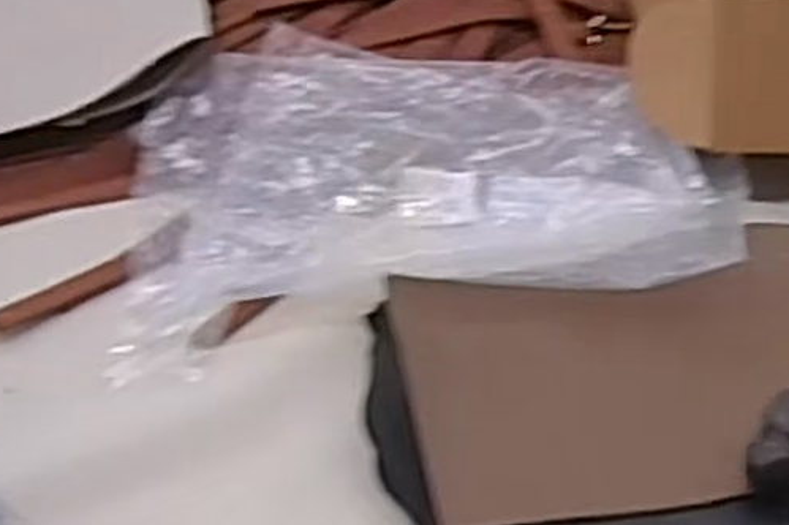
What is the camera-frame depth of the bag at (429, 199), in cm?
65.8
